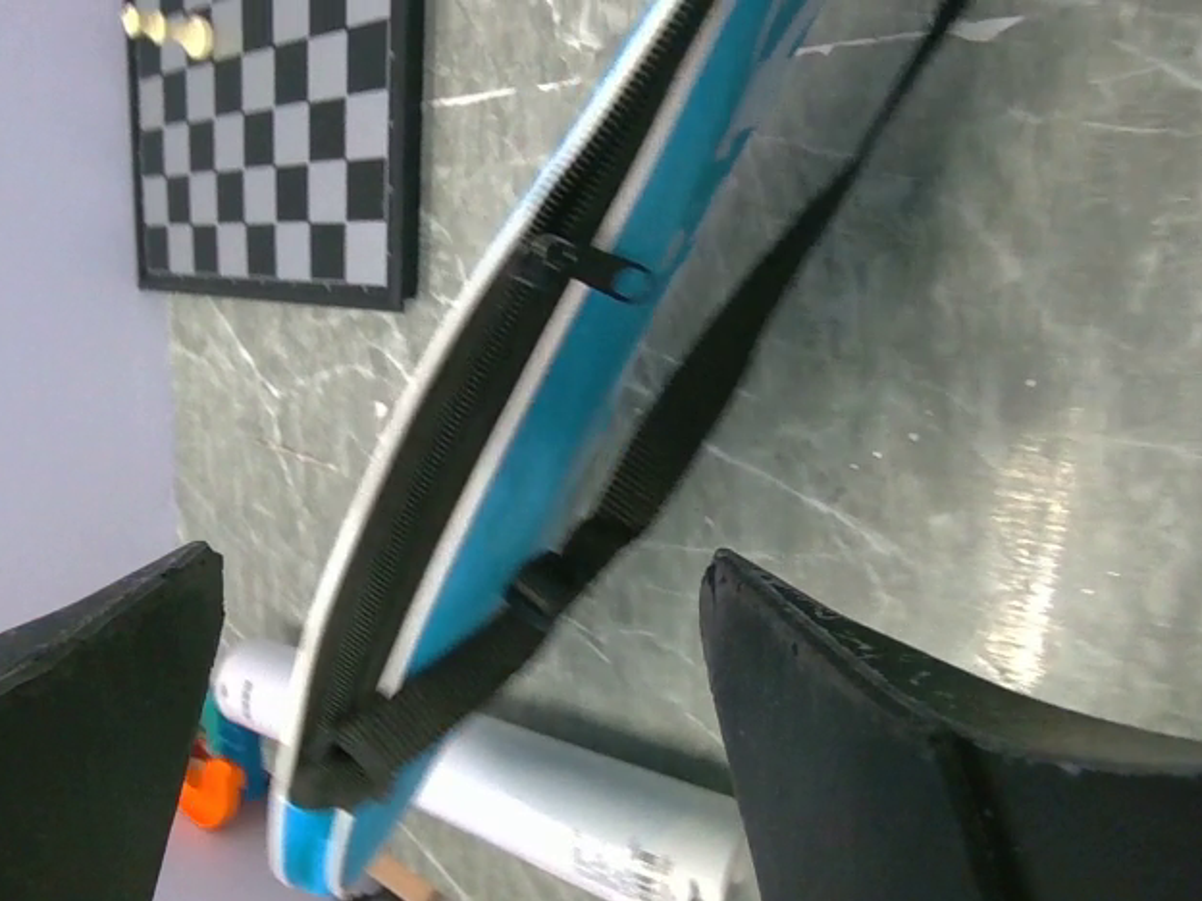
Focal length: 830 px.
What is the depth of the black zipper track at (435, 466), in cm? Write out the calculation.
Actual size ≈ 17.4 cm
Edge pixels: (298, 745), (622, 91)
Apparent size = sqrt((622 - 298)^2 + (745 - 91)^2) = 730 px
Depth = focal length * actual size / apparent size = 830 * 17.4 / 730 = 19.8 cm
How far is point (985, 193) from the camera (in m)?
0.30
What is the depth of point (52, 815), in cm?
9.3
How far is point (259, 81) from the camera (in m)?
0.53
